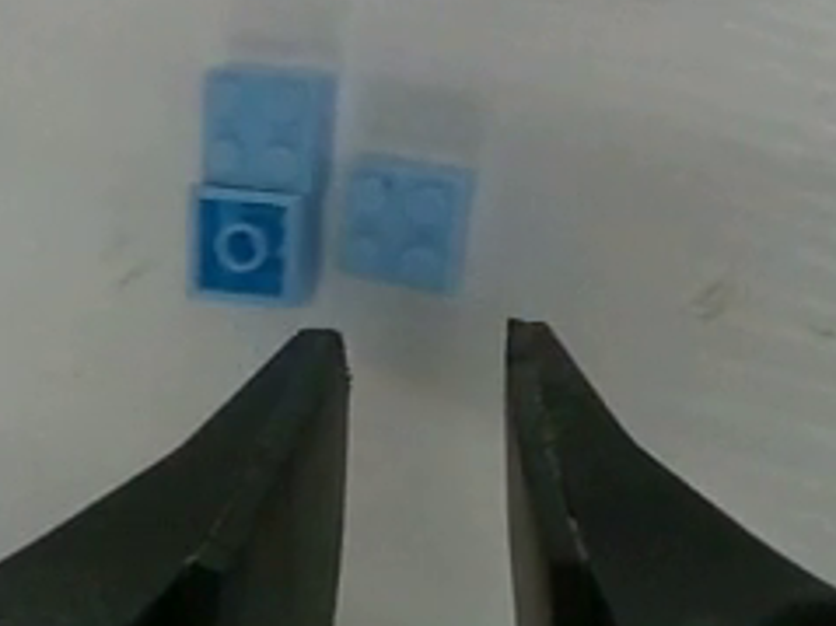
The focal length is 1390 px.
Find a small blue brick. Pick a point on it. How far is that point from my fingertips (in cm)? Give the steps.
Where the fingertips would meet: pixel (423, 356), depth ≈ 14.9 cm
Small blue brick: pixel (407, 204), depth ≈ 18.1 cm
Forward = object depth − fingertip depth = 18.1 − 14.9 = 3.2 cm
Right of the fingertips ≈ -0.3 cm
Down from the fingertips ≈ -1.6 cm
Straight-line distance = √(forward² + right² + down²) = √(3.2² + (-0.3)² + (-1.6)²) = 3.6 cm
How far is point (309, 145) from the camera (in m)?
0.185
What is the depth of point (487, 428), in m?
0.195
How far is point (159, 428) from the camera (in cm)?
20.6
